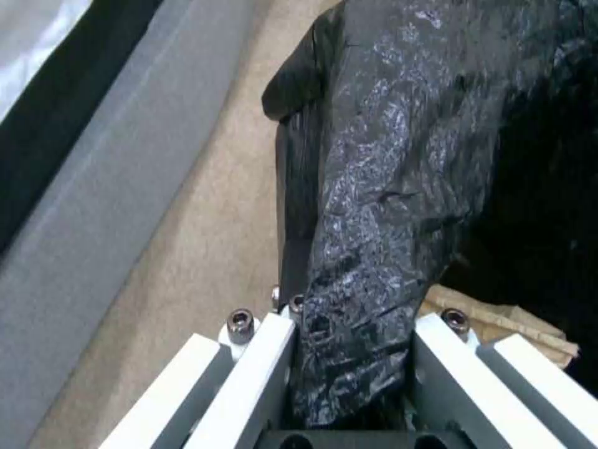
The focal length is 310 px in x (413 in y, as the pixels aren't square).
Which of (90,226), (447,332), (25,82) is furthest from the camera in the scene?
(90,226)

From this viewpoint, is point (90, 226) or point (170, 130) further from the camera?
point (170, 130)

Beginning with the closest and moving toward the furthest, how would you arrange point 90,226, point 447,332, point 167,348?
point 447,332 → point 90,226 → point 167,348

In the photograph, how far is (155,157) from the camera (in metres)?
0.46

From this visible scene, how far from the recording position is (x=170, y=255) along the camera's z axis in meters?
0.50

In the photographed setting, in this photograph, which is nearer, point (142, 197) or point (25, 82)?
point (25, 82)

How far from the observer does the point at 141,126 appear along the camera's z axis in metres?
0.41

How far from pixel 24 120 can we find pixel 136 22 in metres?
0.17

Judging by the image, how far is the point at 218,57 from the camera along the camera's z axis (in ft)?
1.80

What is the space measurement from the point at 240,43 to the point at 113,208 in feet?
1.18

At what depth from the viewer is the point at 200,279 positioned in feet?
1.58

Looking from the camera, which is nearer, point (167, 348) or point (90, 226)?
point (90, 226)

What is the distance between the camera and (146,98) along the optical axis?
0.41 meters

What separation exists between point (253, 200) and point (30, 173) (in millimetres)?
298

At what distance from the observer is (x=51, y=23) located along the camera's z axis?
25.5 cm

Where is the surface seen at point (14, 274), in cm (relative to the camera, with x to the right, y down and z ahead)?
(-28.9, 3.5, 30.4)

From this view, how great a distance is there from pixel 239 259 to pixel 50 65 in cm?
29.2

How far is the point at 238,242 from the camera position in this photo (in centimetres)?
50.3

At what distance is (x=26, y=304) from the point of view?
1.076 ft

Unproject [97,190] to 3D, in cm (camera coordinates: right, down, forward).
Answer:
(-24.9, -3.4, 37.1)

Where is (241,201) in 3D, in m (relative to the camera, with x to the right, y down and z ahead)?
(-0.104, -0.034, 0.533)

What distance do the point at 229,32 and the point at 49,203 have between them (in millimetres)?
381

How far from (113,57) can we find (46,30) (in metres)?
0.11
